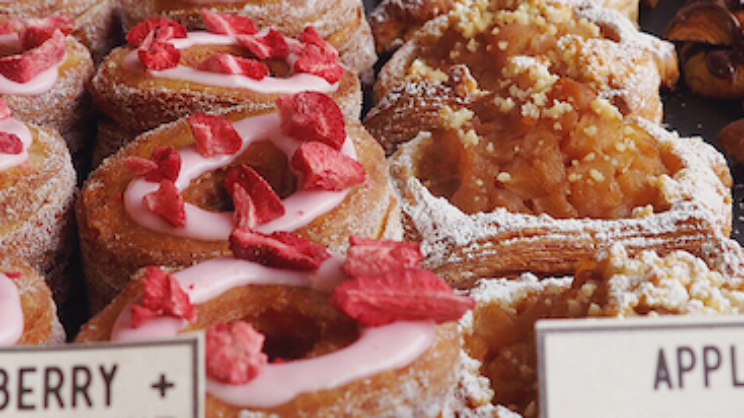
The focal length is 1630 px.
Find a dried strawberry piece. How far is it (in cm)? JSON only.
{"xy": [400, 299], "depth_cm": 35.5}
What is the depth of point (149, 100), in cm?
50.1
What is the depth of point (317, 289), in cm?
36.8
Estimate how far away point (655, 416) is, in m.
0.310
